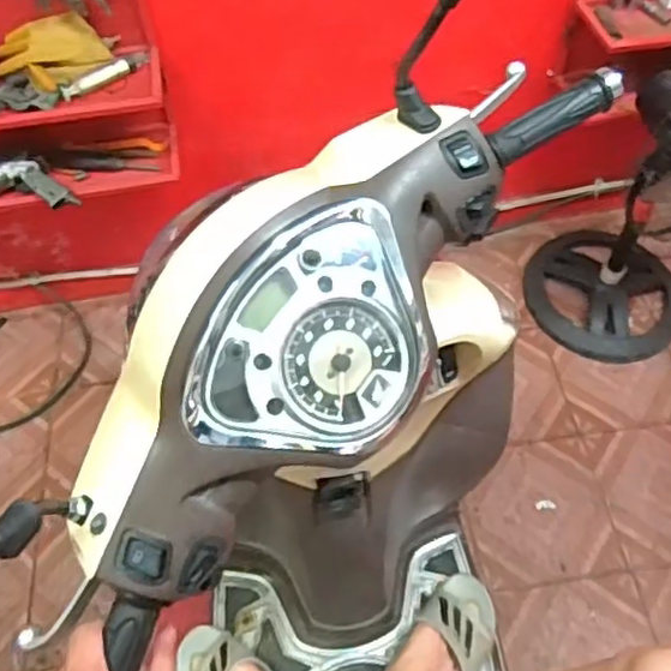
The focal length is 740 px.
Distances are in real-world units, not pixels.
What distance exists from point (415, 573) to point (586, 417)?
76.2cm

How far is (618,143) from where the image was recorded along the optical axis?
74.08 inches

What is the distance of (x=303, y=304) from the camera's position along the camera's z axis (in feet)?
1.748

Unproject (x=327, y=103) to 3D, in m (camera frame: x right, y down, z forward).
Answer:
(-0.018, -0.499, 1.550)

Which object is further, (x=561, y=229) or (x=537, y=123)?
(x=561, y=229)

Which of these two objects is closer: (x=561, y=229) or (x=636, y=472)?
(x=636, y=472)

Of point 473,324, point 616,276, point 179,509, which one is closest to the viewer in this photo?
point 179,509

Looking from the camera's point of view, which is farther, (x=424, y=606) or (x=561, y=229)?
(x=561, y=229)

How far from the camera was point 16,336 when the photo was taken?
6.169ft

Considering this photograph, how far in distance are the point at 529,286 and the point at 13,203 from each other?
1.260m

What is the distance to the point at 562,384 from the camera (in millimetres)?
1776

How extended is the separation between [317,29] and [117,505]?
3.843 ft

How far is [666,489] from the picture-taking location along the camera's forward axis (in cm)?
163.8

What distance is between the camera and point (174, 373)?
0.510 m

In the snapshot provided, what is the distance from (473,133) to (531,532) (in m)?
1.249

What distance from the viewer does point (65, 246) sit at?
156.0cm

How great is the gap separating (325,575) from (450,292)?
473mm

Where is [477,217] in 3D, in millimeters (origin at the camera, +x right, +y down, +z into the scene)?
(109, -92, 565)

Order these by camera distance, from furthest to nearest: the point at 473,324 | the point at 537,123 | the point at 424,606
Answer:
1. the point at 424,606
2. the point at 473,324
3. the point at 537,123

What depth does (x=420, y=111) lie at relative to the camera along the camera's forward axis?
553 mm

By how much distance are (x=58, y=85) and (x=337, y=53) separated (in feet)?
1.807

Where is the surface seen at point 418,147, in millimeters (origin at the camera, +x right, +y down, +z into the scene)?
(63, -143, 549)

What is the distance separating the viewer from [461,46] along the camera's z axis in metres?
1.541
